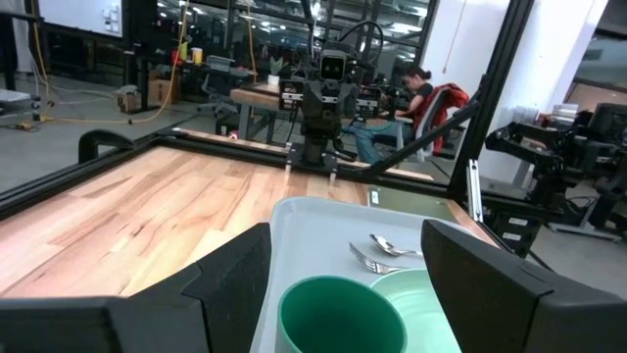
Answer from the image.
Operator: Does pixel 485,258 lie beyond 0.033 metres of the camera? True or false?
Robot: true
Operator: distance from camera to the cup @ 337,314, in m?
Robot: 0.23
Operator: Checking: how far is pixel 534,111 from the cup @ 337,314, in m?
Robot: 4.38
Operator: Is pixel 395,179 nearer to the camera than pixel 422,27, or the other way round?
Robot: pixel 395,179
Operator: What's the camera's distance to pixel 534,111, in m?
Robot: 3.69
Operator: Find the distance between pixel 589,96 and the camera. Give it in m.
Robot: 4.22
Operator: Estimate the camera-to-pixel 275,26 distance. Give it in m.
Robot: 4.25
